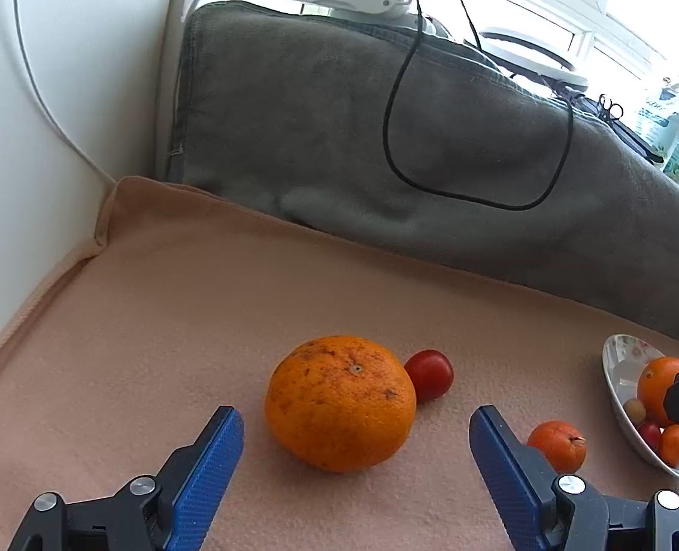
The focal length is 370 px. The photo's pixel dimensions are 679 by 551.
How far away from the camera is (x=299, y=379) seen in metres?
0.16

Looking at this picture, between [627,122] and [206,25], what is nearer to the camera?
[206,25]

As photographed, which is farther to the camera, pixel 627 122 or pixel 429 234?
pixel 627 122

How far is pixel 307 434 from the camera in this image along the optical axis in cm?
14.5

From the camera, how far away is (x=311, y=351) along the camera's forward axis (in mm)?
170

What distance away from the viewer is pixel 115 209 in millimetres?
264

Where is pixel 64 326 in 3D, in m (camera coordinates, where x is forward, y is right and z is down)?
(0.189, -0.179, 0.028)

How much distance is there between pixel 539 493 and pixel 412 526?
11.5cm

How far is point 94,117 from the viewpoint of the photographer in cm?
21.0

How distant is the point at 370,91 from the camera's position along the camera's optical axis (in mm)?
260

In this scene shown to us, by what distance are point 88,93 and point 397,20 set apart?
0.779ft

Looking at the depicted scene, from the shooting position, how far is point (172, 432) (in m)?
0.16

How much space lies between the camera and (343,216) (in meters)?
0.32

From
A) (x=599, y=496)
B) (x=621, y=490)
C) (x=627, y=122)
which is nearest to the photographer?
(x=599, y=496)

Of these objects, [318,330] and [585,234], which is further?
[585,234]

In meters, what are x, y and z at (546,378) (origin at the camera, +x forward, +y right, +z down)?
(0.254, 0.167, 0.080)

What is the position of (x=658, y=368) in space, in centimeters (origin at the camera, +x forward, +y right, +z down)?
(21.9, 27.3, 7.1)

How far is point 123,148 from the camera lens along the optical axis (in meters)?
0.26

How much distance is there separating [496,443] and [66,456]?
188 mm

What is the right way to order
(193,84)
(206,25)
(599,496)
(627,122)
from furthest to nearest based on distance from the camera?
1. (627,122)
2. (193,84)
3. (206,25)
4. (599,496)

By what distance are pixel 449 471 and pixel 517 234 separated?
206mm

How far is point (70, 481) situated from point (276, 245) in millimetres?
236

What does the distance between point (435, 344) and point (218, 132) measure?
0.827 ft
